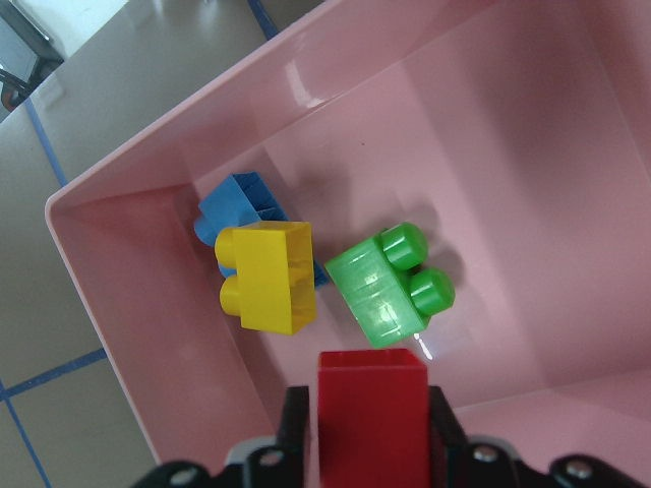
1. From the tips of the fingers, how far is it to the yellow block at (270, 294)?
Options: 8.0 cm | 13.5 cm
13.5 cm
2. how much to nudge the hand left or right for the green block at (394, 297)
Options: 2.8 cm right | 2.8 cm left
2.8 cm right
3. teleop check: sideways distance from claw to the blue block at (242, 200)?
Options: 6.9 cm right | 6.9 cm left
6.9 cm left
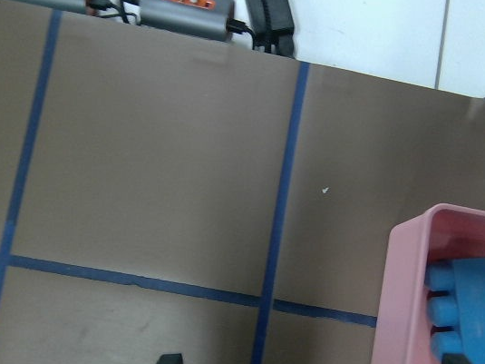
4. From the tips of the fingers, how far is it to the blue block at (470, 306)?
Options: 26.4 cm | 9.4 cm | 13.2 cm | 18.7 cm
26.4 cm
